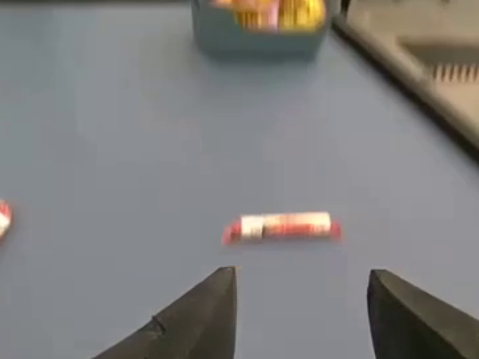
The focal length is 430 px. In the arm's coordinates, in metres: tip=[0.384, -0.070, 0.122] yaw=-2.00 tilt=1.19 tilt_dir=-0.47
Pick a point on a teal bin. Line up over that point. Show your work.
Teal bin: at (229, 42)
Spot straight below the gripper: below the picture
Offset right in the picture ≈ -0.040 m
Offset up in the picture ≈ 0.367 m
Picture right, in the arm's axes = (cos(yaw), sin(yaw)) = (cos(-2.00), sin(-2.00)) = (-0.416, -0.909)
Picture up, in the arm's axes = (-sin(yaw), cos(yaw)) = (0.909, -0.416)
Move = offset right × picture right + offset up × picture up = -0.040 × (-0.416, -0.909) + 0.367 × (0.909, -0.416) = (0.350, -0.116) m
New position = tip + move = (0.384, -0.070) + (0.350, -0.116) = (0.734, -0.186) m
Distance to move = √(0.350² + (-0.116)²) = 0.369 m
Lined up already (within 0.02 m)? 0.369 ≥ 0.02, so no
